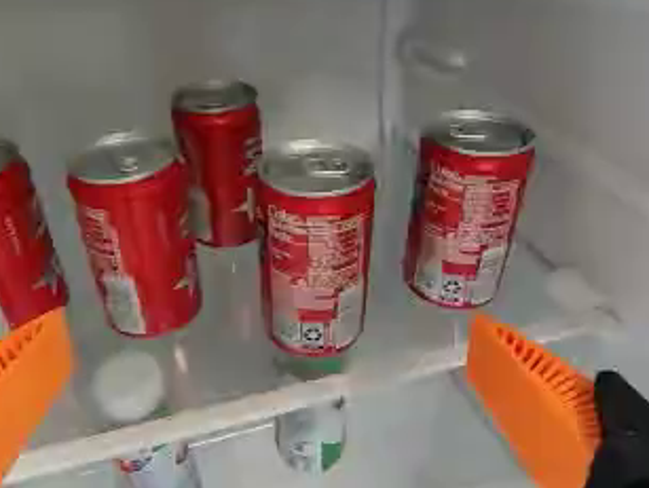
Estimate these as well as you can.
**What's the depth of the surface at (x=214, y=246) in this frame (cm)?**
The camera is 34.5 cm from the surface at (x=214, y=246).

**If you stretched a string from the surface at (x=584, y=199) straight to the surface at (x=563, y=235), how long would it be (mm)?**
roughly 30 mm

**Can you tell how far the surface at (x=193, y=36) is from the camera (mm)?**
The depth is 387 mm.

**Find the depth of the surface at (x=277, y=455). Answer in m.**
Close to 0.410 m.

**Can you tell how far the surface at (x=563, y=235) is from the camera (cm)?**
Somewhere near 32.7 cm.

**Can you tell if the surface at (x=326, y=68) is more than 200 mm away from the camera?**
yes

